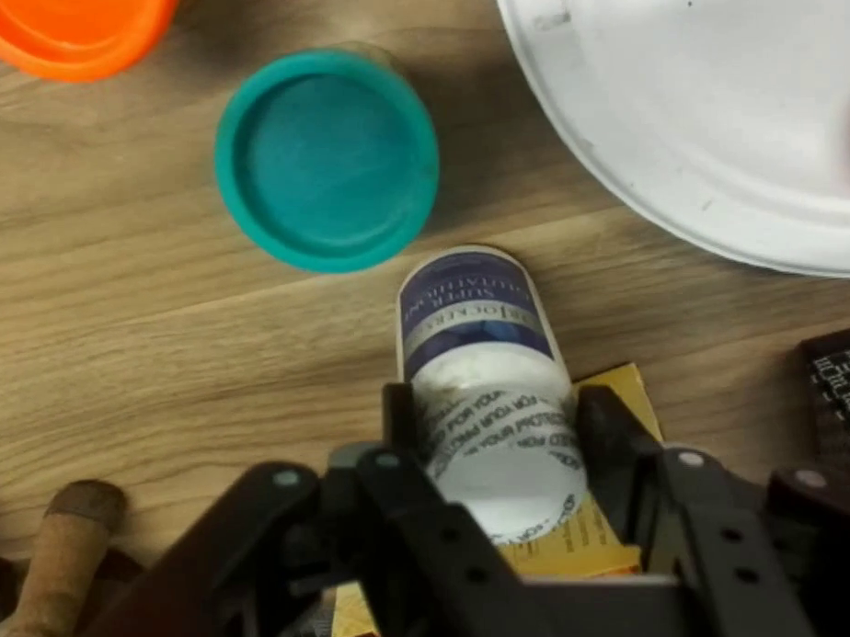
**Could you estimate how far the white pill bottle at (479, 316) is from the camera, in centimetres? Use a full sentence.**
From the lens, the white pill bottle at (479, 316) is about 17.7 centimetres away.

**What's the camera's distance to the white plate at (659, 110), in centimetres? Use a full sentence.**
Seen from the camera, the white plate at (659, 110) lies at a depth of 18.1 centimetres.

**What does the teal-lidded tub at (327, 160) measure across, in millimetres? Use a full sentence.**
The real-world width of the teal-lidded tub at (327, 160) is close to 50 millimetres.

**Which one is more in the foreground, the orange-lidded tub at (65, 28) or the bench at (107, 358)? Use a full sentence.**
Out of the orange-lidded tub at (65, 28) and the bench at (107, 358), closest to the camera is the orange-lidded tub.

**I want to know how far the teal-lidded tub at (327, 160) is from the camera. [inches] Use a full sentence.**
From the viewpoint of this photo, the teal-lidded tub at (327, 160) is 6.0 inches away.

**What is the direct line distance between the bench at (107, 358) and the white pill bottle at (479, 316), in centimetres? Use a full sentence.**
The real-world distance between the bench at (107, 358) and the white pill bottle at (479, 316) is approximately 15.3 centimetres.

